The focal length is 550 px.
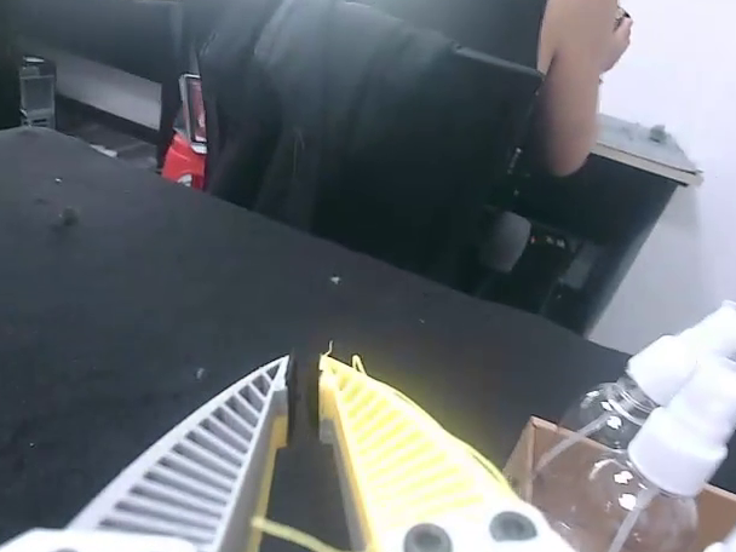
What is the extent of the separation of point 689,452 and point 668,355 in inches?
1.88

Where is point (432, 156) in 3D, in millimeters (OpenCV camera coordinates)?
(77, -143, 655)

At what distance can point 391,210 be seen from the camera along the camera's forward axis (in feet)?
2.292

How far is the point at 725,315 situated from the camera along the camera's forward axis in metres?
0.206

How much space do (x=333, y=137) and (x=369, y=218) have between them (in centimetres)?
11.4

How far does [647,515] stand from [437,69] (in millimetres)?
514

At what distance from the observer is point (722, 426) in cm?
17.8

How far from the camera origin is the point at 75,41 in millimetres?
1759

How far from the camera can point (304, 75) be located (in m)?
0.644

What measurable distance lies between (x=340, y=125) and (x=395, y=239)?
16.3 centimetres

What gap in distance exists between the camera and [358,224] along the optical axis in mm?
719

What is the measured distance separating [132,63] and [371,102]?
144.9 centimetres

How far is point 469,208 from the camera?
696mm

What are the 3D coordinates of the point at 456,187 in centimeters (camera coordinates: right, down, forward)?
(11.0, -11.0, 67.8)

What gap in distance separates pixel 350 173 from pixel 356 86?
0.339 feet

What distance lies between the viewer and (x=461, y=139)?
645 millimetres

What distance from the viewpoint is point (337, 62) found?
0.635 m

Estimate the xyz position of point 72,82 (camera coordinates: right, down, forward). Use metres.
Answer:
(-1.059, -0.691, 1.928)
